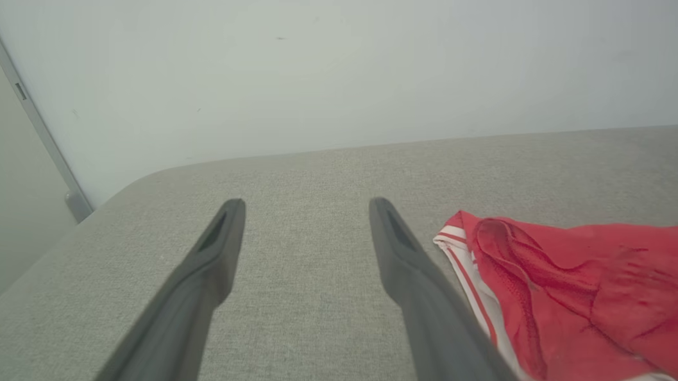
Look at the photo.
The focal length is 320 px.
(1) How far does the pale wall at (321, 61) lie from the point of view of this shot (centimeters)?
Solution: 61.9 cm.
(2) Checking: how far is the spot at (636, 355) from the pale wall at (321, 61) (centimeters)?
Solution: 59.8 cm.
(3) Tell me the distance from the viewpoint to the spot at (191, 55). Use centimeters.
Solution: 61.8 cm.
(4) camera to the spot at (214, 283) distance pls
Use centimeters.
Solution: 8.0 cm.
